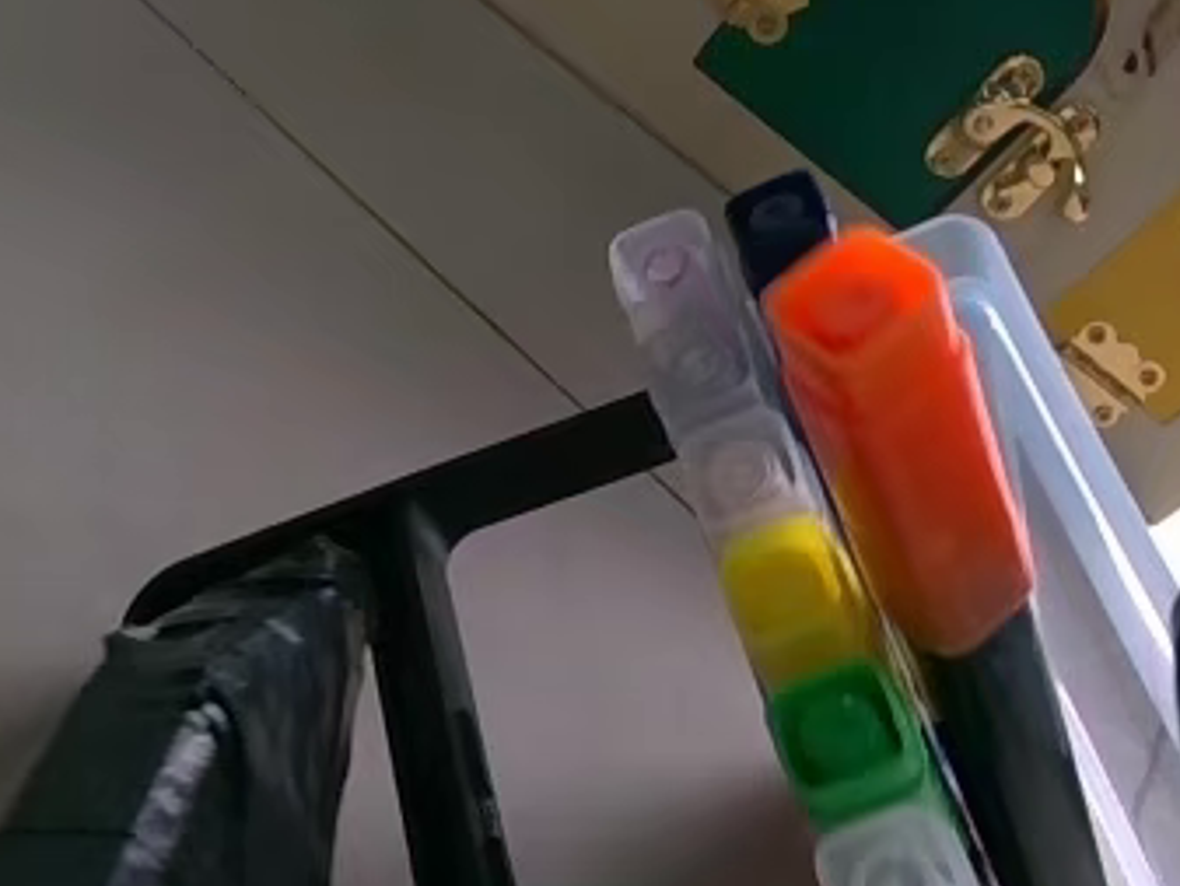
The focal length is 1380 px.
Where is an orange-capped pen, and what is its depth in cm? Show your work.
Pixel: (877, 365)
Opposite edges: (826, 473), (984, 414)
Apparent size = sqrt((984 - 826)^2 + (473 - 414)^2) = 169 px
Physical size: about 1.2 cm
Depth = focal length * physical size / apparent size = 1380 * 1.2 / 169 = 9.8 cm
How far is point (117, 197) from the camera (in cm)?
21.1
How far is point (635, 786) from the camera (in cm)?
19.8
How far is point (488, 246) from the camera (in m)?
0.266
